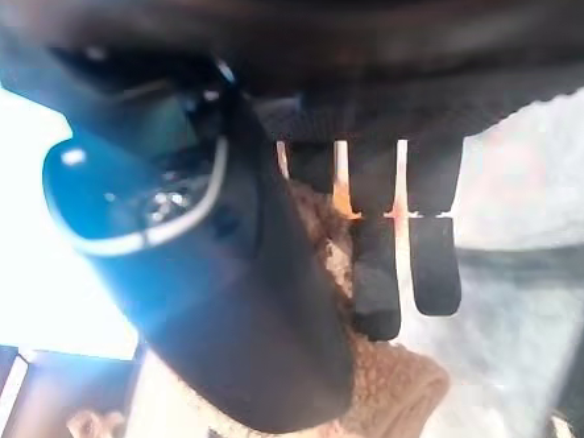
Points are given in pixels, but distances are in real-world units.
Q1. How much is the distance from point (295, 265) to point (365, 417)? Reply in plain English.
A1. Estimated: 2.7 inches.

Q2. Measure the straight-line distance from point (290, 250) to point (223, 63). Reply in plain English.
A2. ~1.1 inches

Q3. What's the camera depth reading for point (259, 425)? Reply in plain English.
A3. Maybe 3.2 inches.

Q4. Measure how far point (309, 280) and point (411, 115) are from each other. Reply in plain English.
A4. Looks like 1.3 inches.

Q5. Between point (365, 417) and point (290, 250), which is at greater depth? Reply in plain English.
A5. point (365, 417)

